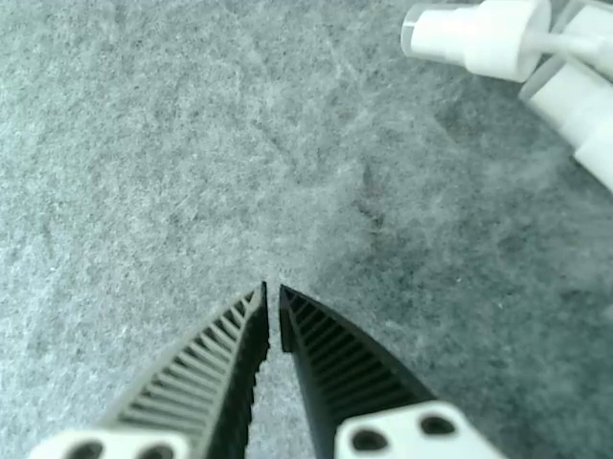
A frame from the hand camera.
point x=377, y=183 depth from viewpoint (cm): 15.5
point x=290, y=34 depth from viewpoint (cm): 16.9
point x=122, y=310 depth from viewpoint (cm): 17.8
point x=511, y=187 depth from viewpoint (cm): 14.4
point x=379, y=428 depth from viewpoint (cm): 7.2
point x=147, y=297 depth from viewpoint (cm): 17.6
